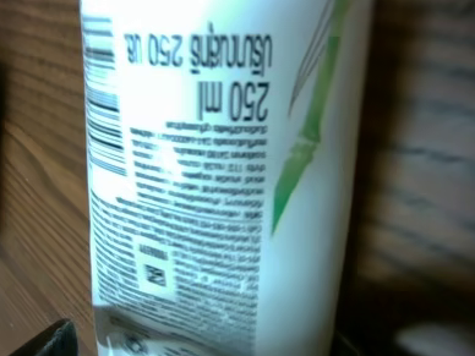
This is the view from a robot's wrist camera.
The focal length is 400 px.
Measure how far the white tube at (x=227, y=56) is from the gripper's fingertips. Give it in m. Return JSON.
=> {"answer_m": 0.066}
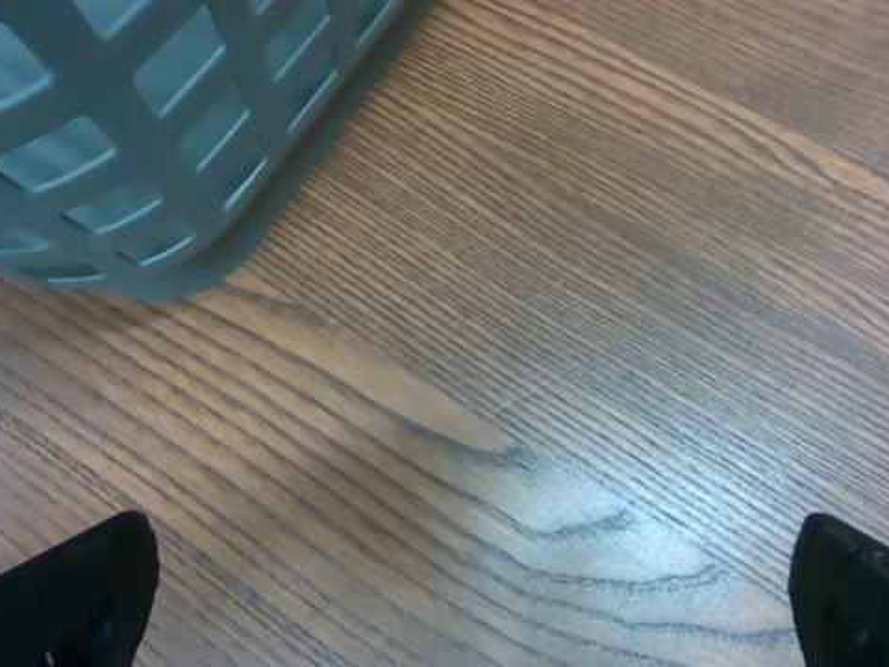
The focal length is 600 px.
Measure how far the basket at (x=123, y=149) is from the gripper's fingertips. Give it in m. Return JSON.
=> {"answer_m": 0.100}
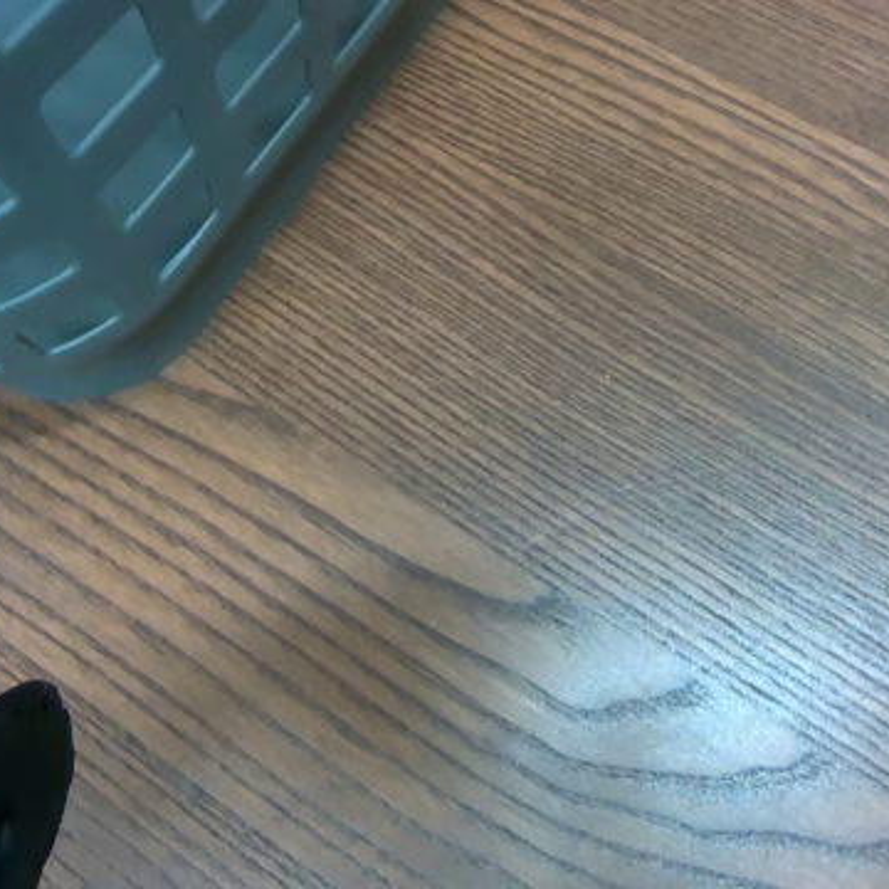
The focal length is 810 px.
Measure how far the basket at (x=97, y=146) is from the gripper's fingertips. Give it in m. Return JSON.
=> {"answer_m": 0.103}
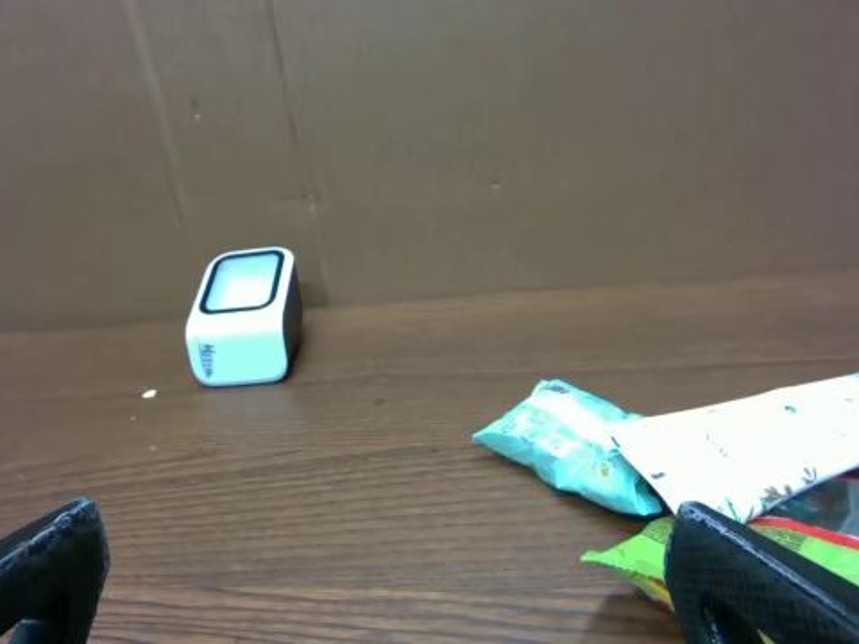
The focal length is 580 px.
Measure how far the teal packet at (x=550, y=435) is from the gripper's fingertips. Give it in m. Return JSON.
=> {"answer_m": 0.278}
